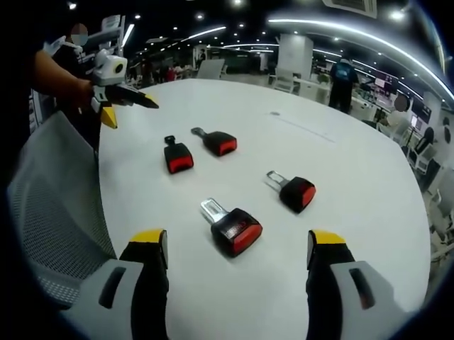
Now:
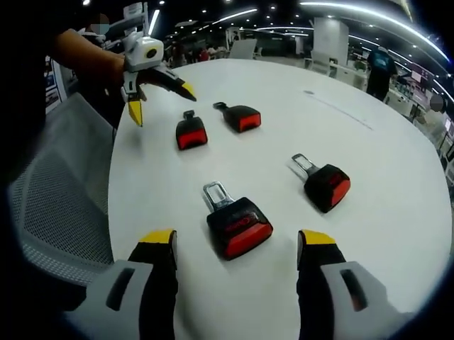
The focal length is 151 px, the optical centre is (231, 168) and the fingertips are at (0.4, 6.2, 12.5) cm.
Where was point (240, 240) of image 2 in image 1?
[241, 239]
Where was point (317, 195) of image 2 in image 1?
[290, 200]
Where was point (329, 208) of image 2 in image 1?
[301, 209]
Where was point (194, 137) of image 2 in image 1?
[182, 161]
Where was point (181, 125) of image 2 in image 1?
[167, 151]
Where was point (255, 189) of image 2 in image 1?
[241, 201]
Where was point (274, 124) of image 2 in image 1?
[248, 146]
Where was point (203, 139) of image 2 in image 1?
[190, 163]
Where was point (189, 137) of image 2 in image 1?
[177, 162]
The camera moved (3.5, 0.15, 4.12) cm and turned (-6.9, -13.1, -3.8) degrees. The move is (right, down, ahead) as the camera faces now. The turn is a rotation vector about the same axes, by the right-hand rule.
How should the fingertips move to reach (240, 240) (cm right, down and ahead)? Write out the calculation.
Match in image 1: (241, 239)
Lens distortion: small
Without the rotation = (241, 239) rotated by (6.9, 13.1, 3.8) degrees = (271, 222)
Shift in x = 271 − 240 = 31 px
Pixels from centre = 271 − 231 = 40 px
Depth = (focal length × move right − pixels from centre × move ahead) / shift = (151 × 3.5 − 40 × 4.12) / 31 = (528.5 − 164.8) / 31 = 363.7 / 31 = 11.7 cm
Right of the camera ≈ 0.7 cm
Down from the camera ≈ 6.1 cm
From the fingertips = (right, down, depth) − fingertips = (0.7, 6.1, 11.7) − (0.4, 6.2, 12.5) = (0.3, -0.1, -0.8) cm
If I closed now, would that point be between the fingertips? yes
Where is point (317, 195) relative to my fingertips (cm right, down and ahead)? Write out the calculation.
Match in image 1: (290, 200)
Lens distortion: too large to triangulate
Depth by eye ≈ 14.8 cm
Right of the camera ≈ 9.7 cm
Down from the camera ≈ 3.0 cm
From the fingertips = (right, down, depth) − fingertips = (9.7, 3.0, 14.8) − (0.4, 6.2, 12.5) = (9.3, -3.2, 2.3) cm
If I closed now, would that point be between the fingertips? no
